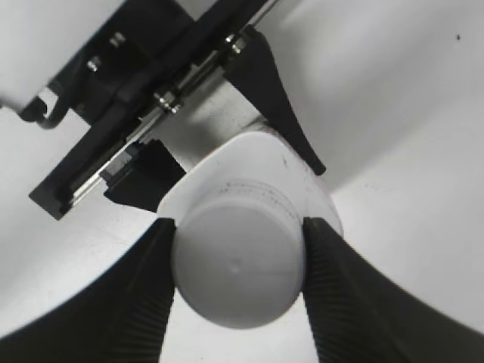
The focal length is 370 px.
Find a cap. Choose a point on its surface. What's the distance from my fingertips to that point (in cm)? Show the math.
Where the fingertips would meet: pixel (240, 245), depth: about 12.1 cm
Cap: pixel (238, 261), depth: about 9.6 cm
Forward = object depth - fingertip depth = 9.6 - 12.1 = -2.5 cm
Right of the fingertips: about 0.0 cm
Down from the fingertips: about -0.1 cm
Distance = sqrt(forward^2 + right^2 + down^2) = sqrt((-2.5)^2 + 0.0^2 + (-0.1)^2) = 2.5 cm
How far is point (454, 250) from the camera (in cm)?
21.2
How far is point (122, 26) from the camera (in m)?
0.128
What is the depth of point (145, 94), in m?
0.134
